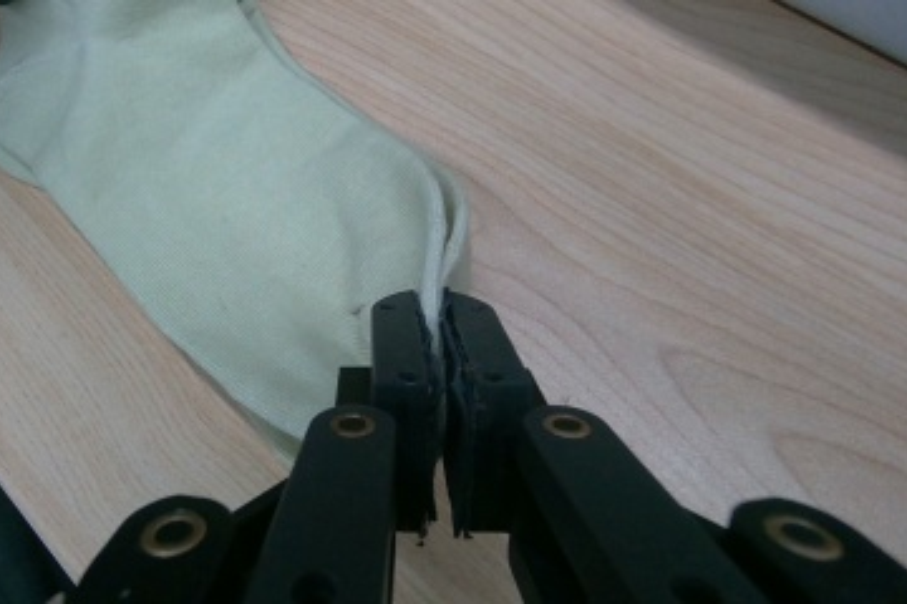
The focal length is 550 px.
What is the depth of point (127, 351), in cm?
14.7
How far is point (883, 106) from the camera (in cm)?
14.0
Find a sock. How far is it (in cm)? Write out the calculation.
Position in the image: (258, 210)
Edge pixels: (113, 268), (304, 78)
Apparent size = sqrt((304 - 113)^2 + (268 - 78)^2) = 269 px
Real size: about 7.6 cm
Distance from the camera = focal length * real size / apparent size = 550 * 7.6 / 269 = 15.5 cm
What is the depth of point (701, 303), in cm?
13.1
